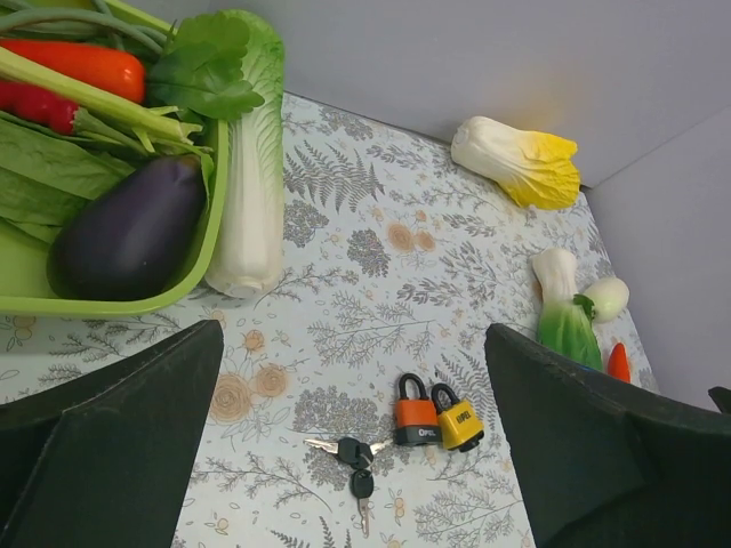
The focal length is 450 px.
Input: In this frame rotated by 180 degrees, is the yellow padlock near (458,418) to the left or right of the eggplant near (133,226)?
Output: left
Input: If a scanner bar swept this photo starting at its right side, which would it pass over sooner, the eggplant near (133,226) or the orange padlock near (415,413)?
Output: the orange padlock
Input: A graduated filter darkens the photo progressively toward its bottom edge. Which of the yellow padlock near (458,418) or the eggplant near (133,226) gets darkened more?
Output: the yellow padlock
